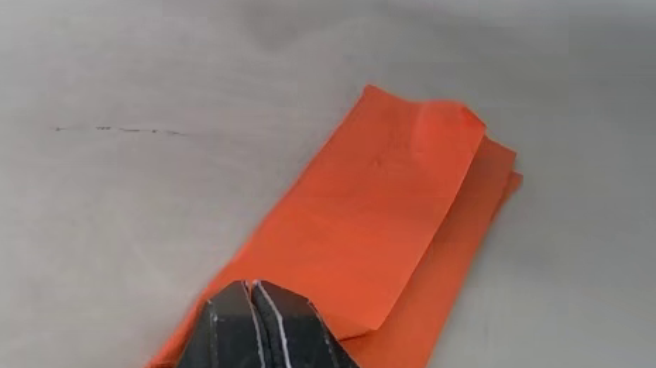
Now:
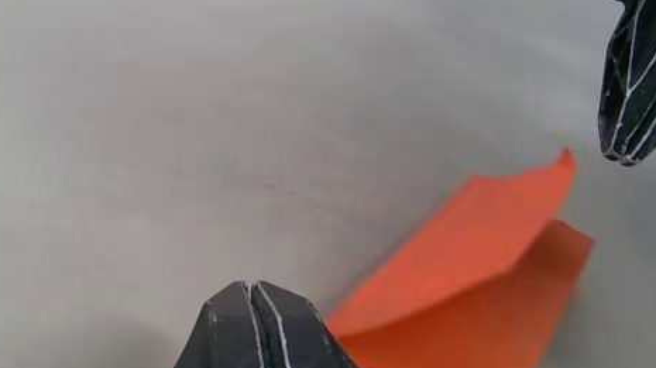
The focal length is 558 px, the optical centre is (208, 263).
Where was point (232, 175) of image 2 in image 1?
[59, 100]
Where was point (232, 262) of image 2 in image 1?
[55, 208]
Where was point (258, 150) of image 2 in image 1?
[96, 64]
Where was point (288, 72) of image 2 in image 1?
out of view
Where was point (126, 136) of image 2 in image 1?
out of view
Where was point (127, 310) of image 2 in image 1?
out of view
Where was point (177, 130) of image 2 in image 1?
out of view
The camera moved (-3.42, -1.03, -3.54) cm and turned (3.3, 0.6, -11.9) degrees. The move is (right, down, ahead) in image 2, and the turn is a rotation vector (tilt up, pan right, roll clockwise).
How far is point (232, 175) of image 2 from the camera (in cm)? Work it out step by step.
Same point in image 1: (59, 100)
Lens distortion: small
Corrected for the turn = (59, 100) rotated by (-3.3, -0.6, 11.9) degrees = (88, 107)
Shift in x = 88 − 232 = -144 px
Pixels from centre = 88 − 208 = -120 px
Depth = (focal length × move right − pixels from centre × move ahead) ÷ shift = (558 × (-3.42) − (-120) × (-3.54)) ÷ (-144) = (-1908.36 − 424.8) ÷ (-144) = -2333.16 ÷ (-144) = 16.2 cm
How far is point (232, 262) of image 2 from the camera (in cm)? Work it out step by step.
Same point in image 1: (55, 208)
Lens distortion: small
Corrected for the turn = (55, 208) rotated by (-3.3, -0.6, 11.9) degrees = (61, 209)
Shift in x = 61 − 232 = -171 px
Pixels from centre = 61 − 208 = -147 px
Depth = (focal length × move right − pixels from centre × move ahead) ÷ shift = (558 × (-3.42) − (-147) × (-3.54)) ÷ (-171) = (-1908.36 − 520.38) ÷ (-171) = -2428.74 ÷ (-171) = 14.2 cm
